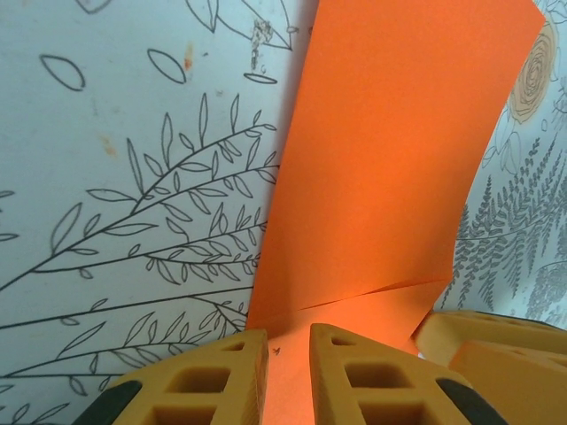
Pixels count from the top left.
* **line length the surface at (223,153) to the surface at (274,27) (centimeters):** 2.7
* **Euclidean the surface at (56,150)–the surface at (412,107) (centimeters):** 8.9
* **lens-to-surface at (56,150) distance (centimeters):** 5.4
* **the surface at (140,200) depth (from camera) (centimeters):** 6.3
